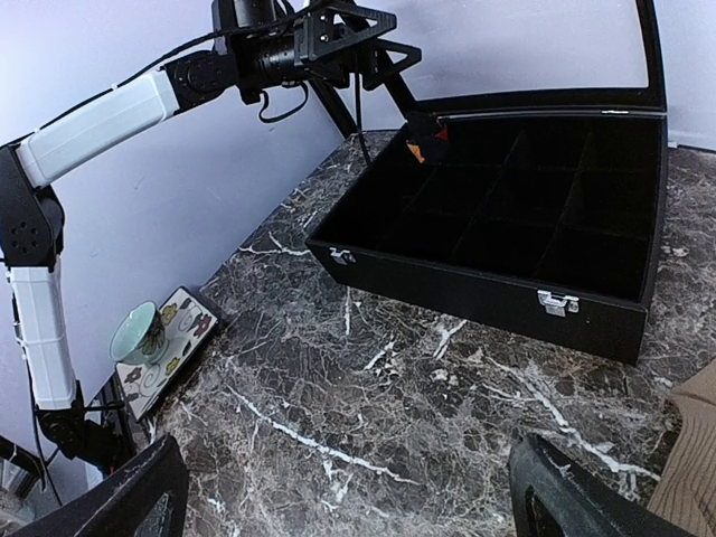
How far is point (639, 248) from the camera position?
0.772ft

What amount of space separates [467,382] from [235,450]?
0.257 metres

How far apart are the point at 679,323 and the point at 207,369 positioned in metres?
0.545

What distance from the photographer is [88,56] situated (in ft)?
1.580

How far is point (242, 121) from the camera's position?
2.280ft

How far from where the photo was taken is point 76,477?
47.9 cm

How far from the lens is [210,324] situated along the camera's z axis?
0.543m

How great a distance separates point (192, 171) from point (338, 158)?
284mm

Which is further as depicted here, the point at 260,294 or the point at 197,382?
the point at 260,294

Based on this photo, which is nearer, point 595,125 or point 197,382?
point 595,125

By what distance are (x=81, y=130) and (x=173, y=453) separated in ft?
1.183

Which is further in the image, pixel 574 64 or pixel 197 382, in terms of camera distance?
pixel 197 382

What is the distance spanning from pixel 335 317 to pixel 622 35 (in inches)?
18.09

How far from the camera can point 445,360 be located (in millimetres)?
331

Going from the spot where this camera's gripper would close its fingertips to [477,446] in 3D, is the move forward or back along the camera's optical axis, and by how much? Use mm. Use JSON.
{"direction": "forward", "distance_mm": 169}

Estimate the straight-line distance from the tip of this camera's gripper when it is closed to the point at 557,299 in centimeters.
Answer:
20.0

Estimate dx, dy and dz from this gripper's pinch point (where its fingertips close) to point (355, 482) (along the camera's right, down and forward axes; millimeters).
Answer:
(6, 129, 197)

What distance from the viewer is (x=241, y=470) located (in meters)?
0.355

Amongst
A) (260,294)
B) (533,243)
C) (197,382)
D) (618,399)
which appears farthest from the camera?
(260,294)

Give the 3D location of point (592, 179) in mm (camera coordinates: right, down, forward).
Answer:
(232, -85, 306)

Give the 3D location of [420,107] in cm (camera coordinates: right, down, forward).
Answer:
(10.6, -23.5, 52.0)

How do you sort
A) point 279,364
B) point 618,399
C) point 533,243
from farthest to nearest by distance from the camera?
point 279,364 → point 533,243 → point 618,399

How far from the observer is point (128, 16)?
0.500 metres

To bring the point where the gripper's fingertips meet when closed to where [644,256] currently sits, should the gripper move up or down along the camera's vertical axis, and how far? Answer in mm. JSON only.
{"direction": "up", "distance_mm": 61}

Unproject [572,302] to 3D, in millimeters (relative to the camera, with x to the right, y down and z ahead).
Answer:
(151, 22, 226)

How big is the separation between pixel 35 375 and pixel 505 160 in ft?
1.965

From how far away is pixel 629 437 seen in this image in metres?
0.201
